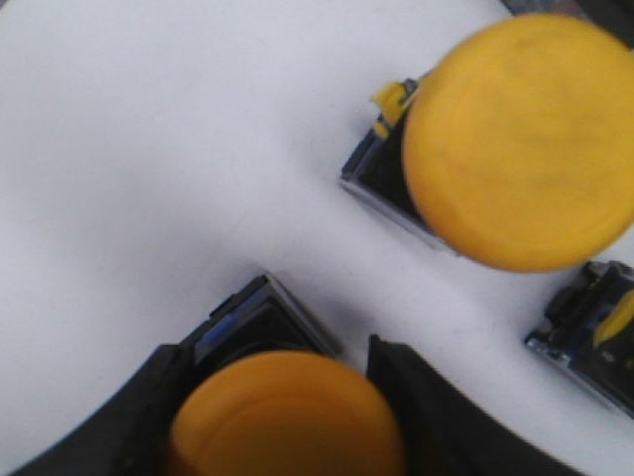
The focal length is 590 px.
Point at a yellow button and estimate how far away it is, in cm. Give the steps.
Position in the image: (532, 142)
Edges: (532, 15), (532, 269)
Size in the image = 269 - 15 = 254 px
Physical size ≈ 3.7 cm
Distance from the camera = focal length * physical size / size in the image = 590 * 3.7 / 254 = 8.6 cm
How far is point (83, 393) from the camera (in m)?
0.163
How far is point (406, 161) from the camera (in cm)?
9.0
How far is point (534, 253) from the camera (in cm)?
8.8
